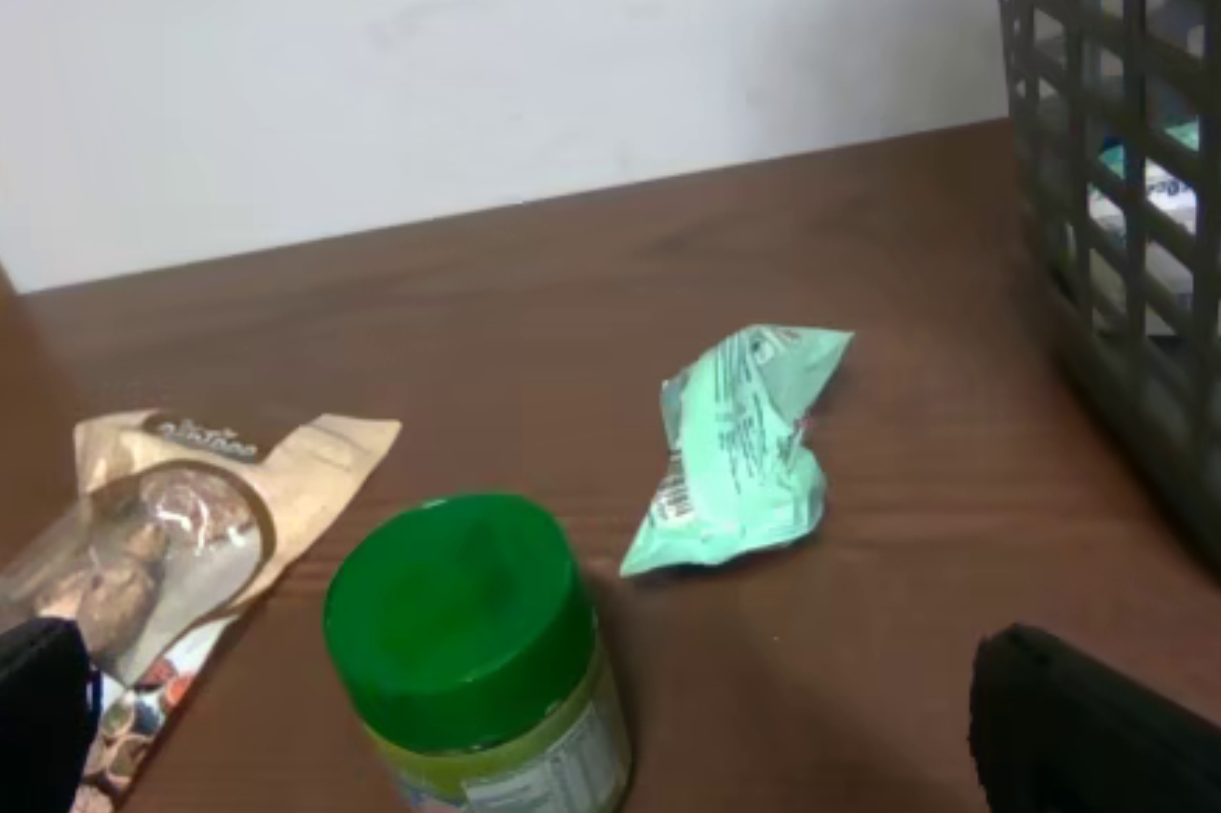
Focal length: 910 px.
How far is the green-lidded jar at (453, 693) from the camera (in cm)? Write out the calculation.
True size ≈ 5.9 cm
Edges: (368, 725), (598, 640)
Size in the image = sqrt((598 - 368)^2 + (725 - 640)^2) = 245 px
Distance from the camera = focal length * true size / size in the image = 910 * 5.9 / 245 = 21.9 cm
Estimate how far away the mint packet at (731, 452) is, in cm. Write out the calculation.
True size ≈ 4.9 cm
Edges: (670, 443), (818, 467)
Size in the image = sqrt((818 - 670)^2 + (467 - 443)^2) = 150 px
Distance from the camera = focal length * true size / size in the image = 910 * 4.9 / 150 = 29.7 cm
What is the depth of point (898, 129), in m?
0.582
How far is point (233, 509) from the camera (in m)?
0.383
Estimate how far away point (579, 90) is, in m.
0.591
